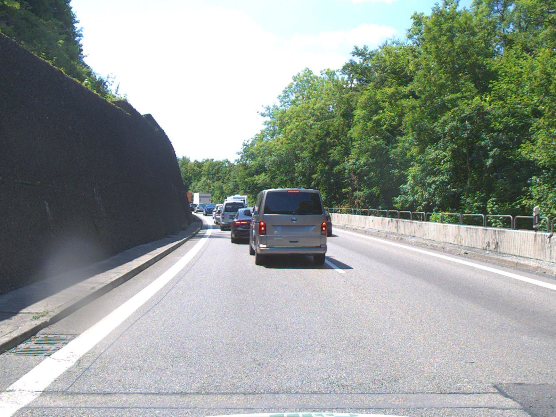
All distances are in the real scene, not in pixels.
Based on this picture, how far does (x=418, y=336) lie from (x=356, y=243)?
16.6 metres

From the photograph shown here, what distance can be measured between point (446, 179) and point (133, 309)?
1203 inches

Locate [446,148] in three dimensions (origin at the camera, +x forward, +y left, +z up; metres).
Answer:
(35.10, -10.55, 3.59)

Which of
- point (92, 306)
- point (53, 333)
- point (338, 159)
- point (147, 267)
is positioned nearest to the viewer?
point (53, 333)

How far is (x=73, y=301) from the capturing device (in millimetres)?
8222

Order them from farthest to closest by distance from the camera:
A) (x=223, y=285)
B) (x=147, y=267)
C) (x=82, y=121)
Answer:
1. (x=82, y=121)
2. (x=147, y=267)
3. (x=223, y=285)

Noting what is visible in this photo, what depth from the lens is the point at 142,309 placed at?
828 cm

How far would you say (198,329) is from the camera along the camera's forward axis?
22.8ft

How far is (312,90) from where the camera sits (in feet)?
233

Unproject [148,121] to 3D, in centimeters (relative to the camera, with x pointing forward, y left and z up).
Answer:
(3357, 770, 498)

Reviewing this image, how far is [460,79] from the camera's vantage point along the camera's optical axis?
100ft

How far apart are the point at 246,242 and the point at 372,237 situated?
6.69 metres

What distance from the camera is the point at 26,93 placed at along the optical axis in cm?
1174

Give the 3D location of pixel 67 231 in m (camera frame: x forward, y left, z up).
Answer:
(11.82, 4.41, -0.46)

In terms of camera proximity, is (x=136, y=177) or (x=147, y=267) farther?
(x=136, y=177)

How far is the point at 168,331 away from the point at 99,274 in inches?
195

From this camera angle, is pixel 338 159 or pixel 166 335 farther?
pixel 338 159

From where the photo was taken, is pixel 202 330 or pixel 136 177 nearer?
pixel 202 330

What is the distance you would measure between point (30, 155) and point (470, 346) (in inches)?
341

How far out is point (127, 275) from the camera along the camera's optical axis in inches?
459

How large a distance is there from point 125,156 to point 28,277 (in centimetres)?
1127

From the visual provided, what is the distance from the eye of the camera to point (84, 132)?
15528 millimetres

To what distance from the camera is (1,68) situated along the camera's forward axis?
35.3 feet
